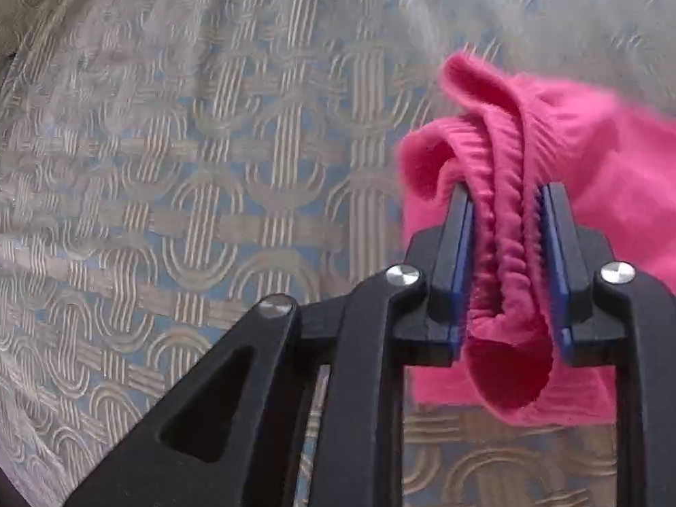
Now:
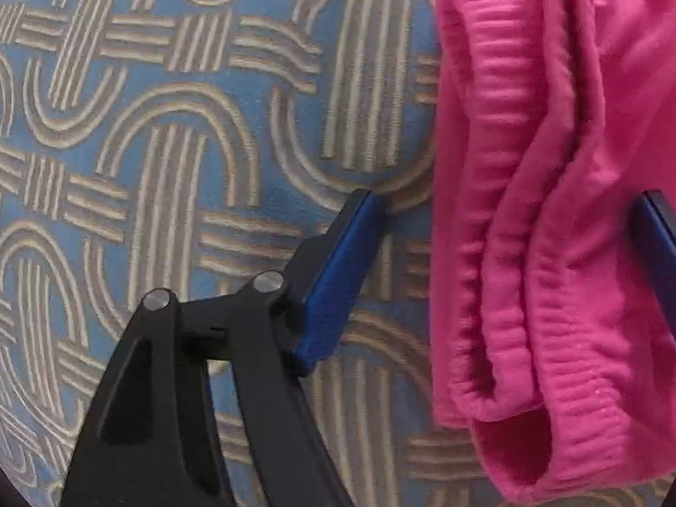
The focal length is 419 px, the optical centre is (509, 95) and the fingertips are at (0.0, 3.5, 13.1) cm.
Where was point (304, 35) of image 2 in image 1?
[332, 223]
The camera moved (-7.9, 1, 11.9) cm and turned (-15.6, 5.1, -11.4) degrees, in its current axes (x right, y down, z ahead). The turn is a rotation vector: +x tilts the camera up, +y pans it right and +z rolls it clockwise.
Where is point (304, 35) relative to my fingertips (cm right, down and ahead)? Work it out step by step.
Match in image 1: (332, 223)
Lens distortion: too large to triangulate
Estimated depth ≈ 12.9 cm
Right of the camera ≈ -6.9 cm
Down from the camera ≈ -2.1 cm
From the fingertips = (right, down, depth) − fingertips = (-6.9, -2.1, 12.9) − (0.0, 3.5, 13.1) = (-6.9, -5.6, -0.2) cm
Between the fingers? no
